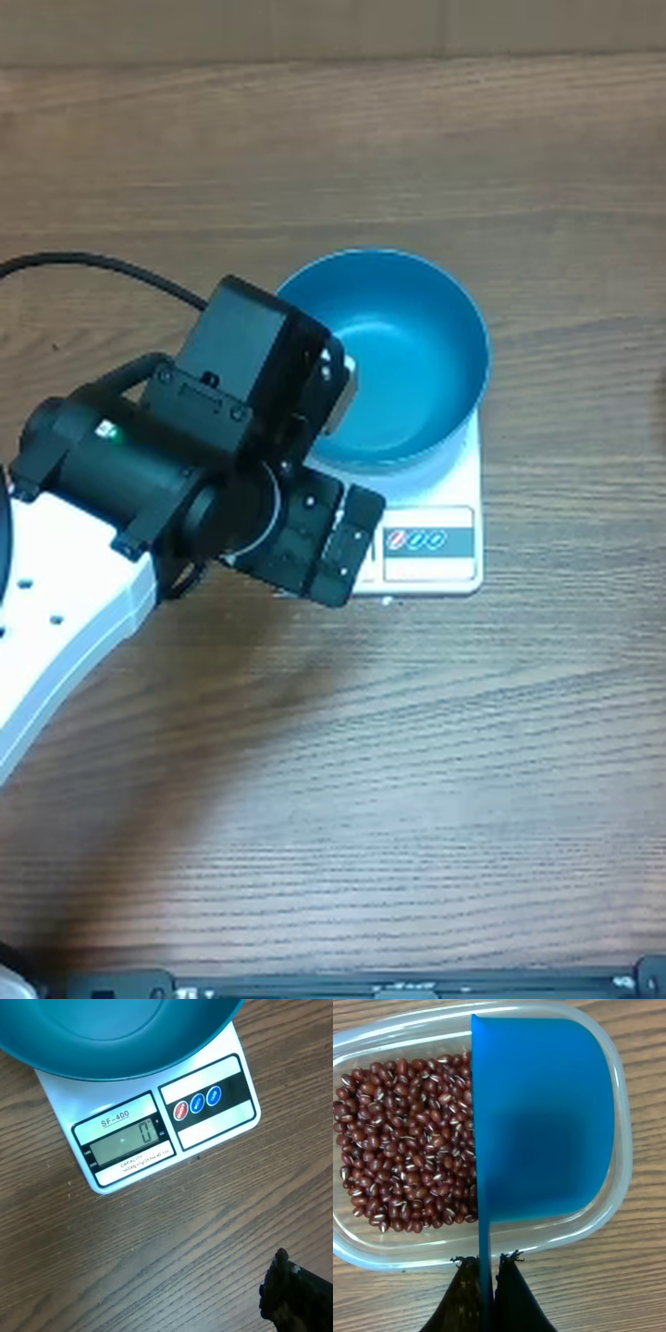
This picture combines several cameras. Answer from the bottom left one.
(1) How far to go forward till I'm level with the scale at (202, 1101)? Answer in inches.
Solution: about 6.4 in
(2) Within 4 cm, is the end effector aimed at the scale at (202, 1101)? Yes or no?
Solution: no
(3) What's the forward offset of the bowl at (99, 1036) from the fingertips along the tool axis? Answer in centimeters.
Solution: about 15.3 cm
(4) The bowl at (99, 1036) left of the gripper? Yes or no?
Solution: yes
